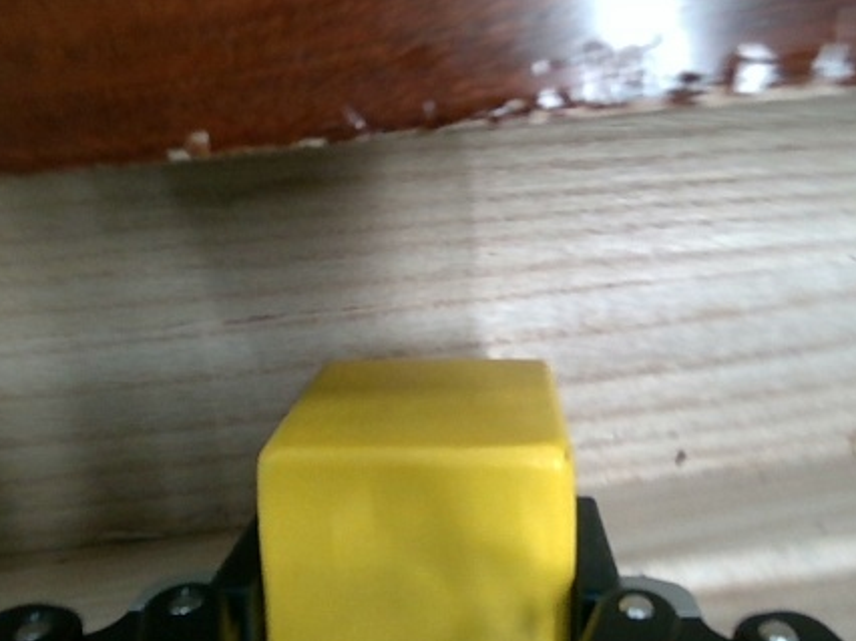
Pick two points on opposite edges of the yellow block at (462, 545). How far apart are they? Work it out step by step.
Actual span ~ 5.0 cm
Edges: (262, 545), (573, 545)
Span in the image = 573 - 262 = 311 px
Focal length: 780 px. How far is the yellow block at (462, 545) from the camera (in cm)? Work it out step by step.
Distance = focal length * actual span / span in the image = 780 * 5.0 / 311 = 12.5 cm
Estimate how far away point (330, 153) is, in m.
0.191
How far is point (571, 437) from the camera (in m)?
0.208
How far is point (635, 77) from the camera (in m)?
0.108
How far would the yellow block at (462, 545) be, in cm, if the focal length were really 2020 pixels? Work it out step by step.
Distance = focal length * actual span / span in the image = 2020 * 5.0 / 311 = 32.5 cm
